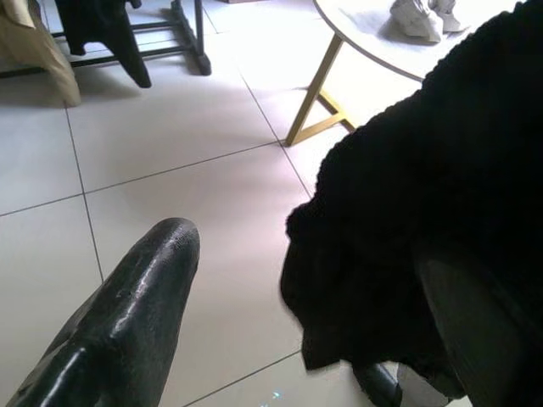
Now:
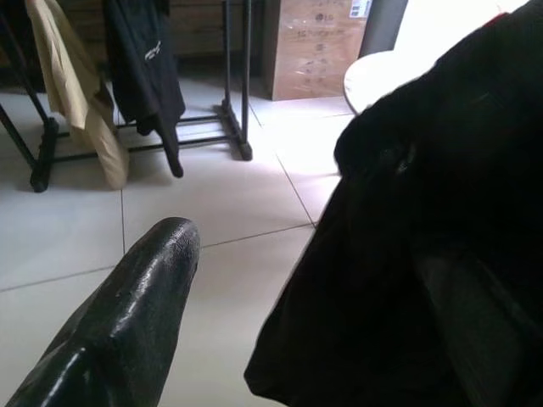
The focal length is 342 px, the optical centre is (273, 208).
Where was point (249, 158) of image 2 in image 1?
[208, 73]
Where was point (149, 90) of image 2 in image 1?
out of view
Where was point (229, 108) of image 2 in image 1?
[180, 12]
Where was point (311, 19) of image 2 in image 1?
out of view
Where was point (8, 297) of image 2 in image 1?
out of view
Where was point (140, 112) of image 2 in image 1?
[75, 18]
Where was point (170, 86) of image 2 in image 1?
out of view
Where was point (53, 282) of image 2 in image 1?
[9, 217]
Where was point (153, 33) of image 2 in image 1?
out of view
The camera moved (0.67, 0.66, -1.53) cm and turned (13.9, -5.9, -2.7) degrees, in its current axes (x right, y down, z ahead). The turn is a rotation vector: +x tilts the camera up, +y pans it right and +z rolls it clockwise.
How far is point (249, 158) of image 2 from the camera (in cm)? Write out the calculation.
In image 1: (208, 73)
Lens distortion: small
Without the rotation = (208, 73) rotated by (-13.9, 5.9, 2.7) degrees = (251, 161)
Disparity in y = 161 - 158 = 3 px, too small to triangulate
Estimated depth ≈ 123.7 cm
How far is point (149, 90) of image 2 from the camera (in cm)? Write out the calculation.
In image 1: out of view, so can't triangulate
Estimated depth ≈ 86.1 cm
